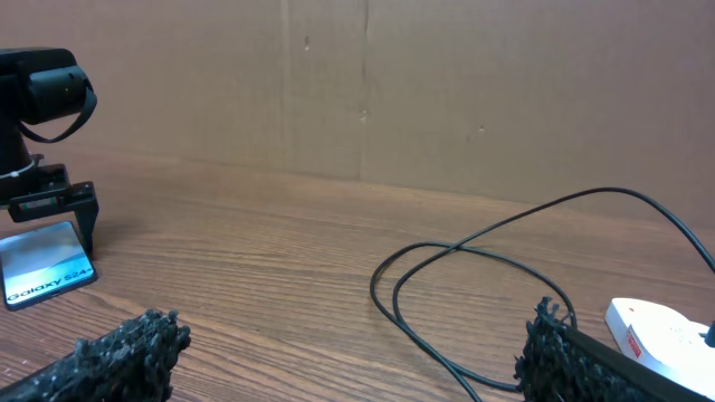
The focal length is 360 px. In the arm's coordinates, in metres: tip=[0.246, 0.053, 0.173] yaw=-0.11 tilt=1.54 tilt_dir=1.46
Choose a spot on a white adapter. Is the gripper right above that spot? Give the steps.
White adapter: pixel (659, 338)
Spot straight below the gripper: below the image
Error right in the image ~ 0.256 m
Error up in the image ~ 0.148 m
Image right, in the arm's axes = (cos(yaw), sin(yaw)) = (cos(-0.11), sin(-0.11)) = (0.994, -0.110)
Image up, in the arm's axes = (-sin(yaw), cos(yaw)) = (0.110, 0.994)
Move = error right * image right + error up * image up = 0.256 * (0.994, -0.110) + 0.148 * (0.110, 0.994) = (0.271, 0.119) m
New position = tip + move = (0.246, 0.053) + (0.271, 0.119) = (0.517, 0.172) m
Distance to move = sqrt(0.271**2 + 0.119**2) = 0.296 m
Lined up (within 0.02 m)? 0.296 >= 0.02, so no
